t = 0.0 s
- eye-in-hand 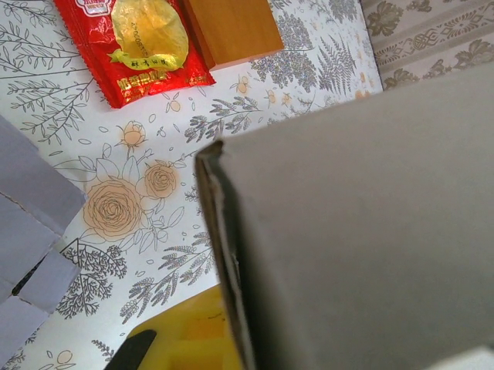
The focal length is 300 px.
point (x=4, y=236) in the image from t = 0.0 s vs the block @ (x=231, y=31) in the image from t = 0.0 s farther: block @ (x=231, y=31) in the image from t = 0.0 s
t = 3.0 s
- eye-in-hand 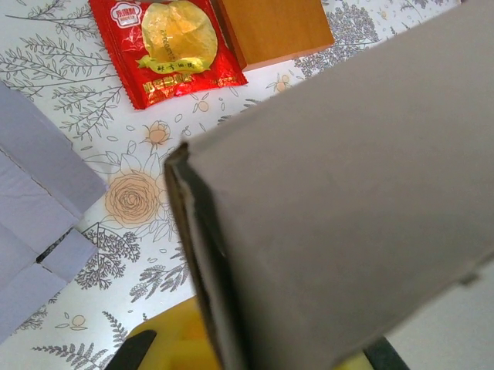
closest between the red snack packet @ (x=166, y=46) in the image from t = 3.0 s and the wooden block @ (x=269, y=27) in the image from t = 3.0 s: red snack packet
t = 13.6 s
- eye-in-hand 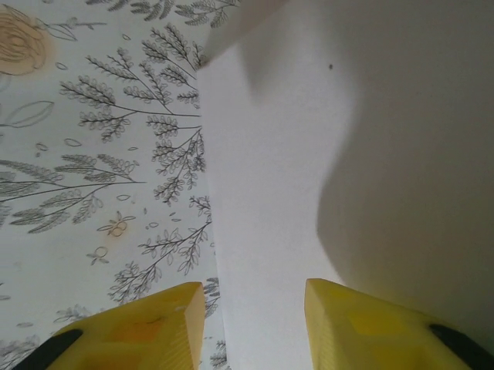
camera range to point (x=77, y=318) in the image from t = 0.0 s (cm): 18.0
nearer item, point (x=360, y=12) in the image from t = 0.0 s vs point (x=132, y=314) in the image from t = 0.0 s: point (x=132, y=314) in the image from t = 0.0 s
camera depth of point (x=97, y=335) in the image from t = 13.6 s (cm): 6.3
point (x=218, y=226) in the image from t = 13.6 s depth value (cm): 19.0
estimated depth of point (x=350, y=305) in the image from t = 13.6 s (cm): 7.2
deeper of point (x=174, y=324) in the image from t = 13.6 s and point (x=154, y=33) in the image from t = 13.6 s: point (x=154, y=33) in the image from t = 13.6 s
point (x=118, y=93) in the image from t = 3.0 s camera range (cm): 22.7
